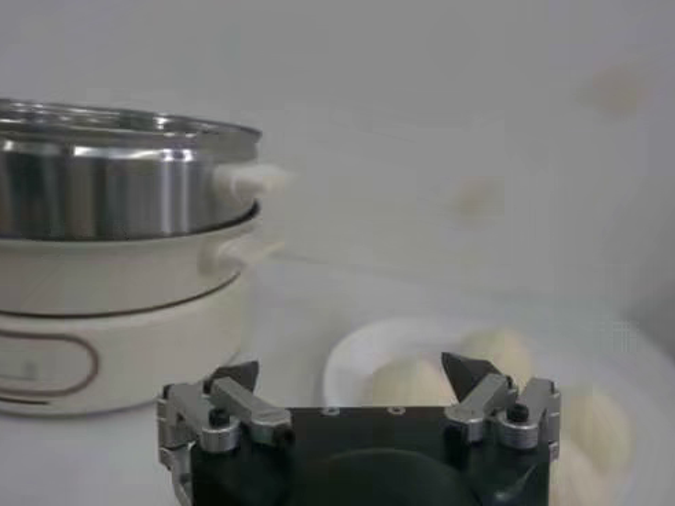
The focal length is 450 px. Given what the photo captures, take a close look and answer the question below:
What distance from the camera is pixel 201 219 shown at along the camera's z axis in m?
0.348

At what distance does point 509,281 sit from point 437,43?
366 millimetres

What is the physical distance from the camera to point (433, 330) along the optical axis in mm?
557

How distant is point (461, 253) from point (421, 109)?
0.225 meters

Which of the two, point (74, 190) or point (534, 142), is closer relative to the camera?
point (74, 190)

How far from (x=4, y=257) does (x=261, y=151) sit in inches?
18.85

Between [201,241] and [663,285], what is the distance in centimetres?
66.3

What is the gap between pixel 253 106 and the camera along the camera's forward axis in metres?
0.718

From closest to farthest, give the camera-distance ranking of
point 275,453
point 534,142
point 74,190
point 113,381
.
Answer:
point 275,453 < point 74,190 < point 113,381 < point 534,142

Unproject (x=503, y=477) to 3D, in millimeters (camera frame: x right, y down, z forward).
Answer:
(49, 67, 133)

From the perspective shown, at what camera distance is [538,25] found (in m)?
0.616

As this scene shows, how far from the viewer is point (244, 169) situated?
0.365m

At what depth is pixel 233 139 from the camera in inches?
14.14

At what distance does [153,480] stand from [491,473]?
0.861ft

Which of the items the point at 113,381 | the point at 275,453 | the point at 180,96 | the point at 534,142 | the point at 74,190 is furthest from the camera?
the point at 180,96

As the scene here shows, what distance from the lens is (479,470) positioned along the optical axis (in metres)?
0.135

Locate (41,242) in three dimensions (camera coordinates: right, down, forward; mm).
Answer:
(-188, -7, 283)

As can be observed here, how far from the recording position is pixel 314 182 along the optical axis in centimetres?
72.0

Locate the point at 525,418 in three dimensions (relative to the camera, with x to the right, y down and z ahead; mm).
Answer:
(64, 56, 153)

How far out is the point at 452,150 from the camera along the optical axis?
0.672 m

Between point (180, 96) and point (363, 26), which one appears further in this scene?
point (180, 96)

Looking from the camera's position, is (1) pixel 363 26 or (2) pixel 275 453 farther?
(1) pixel 363 26

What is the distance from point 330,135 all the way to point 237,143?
1.174ft
